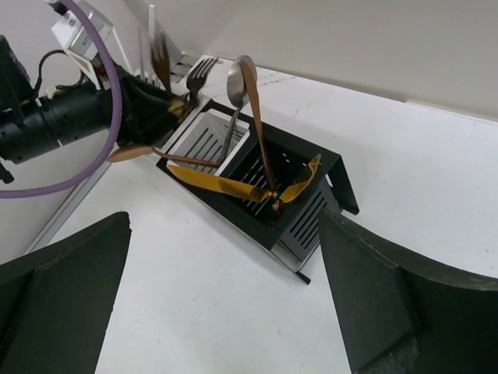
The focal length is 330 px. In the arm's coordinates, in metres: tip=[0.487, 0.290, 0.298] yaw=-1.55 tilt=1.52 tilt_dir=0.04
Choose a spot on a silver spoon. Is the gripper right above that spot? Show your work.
Silver spoon: at (235, 84)
Going straight down, the gripper lands at: (334, 331)
Error right in the image: about -0.025 m
Error up in the image: about 0.189 m
Image right, in the arm's axes = (cos(yaw), sin(yaw)) = (cos(-1.55), sin(-1.55)) = (0.021, -1.000)
Image up, in the arm's axes = (-sin(yaw), cos(yaw)) = (1.000, 0.021)
Move = error right * image right + error up * image up = -0.025 * (0.021, -1.000) + 0.189 * (1.000, 0.021) = (0.188, 0.029) m
Goal = tip + move = (0.487, 0.290) + (0.188, 0.029) = (0.675, 0.319) m
Distance to move = sqrt(0.188^2 + 0.029^2) = 0.190 m
Lined up (within 0.02 m)? 0.190 >= 0.02, so no
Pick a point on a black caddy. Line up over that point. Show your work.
Black caddy: at (301, 222)
Going straight down, the gripper lands at: (334, 331)
Error right in the image: about 0.003 m
Error up in the image: about 0.077 m
Image right, in the arm's axes = (cos(yaw), sin(yaw)) = (cos(-1.55), sin(-1.55)) = (0.021, -1.000)
Image up, in the arm's axes = (-sin(yaw), cos(yaw)) = (1.000, 0.021)
Move = error right * image right + error up * image up = 0.003 * (0.021, -1.000) + 0.077 * (1.000, 0.021) = (0.077, -0.001) m
Goal = tip + move = (0.487, 0.290) + (0.077, -0.001) = (0.564, 0.289) m
Distance to move = sqrt(0.077^2 + (-0.001)^2) = 0.077 m
Lined up before the move (within 0.02 m)? 0.077 >= 0.02, so no
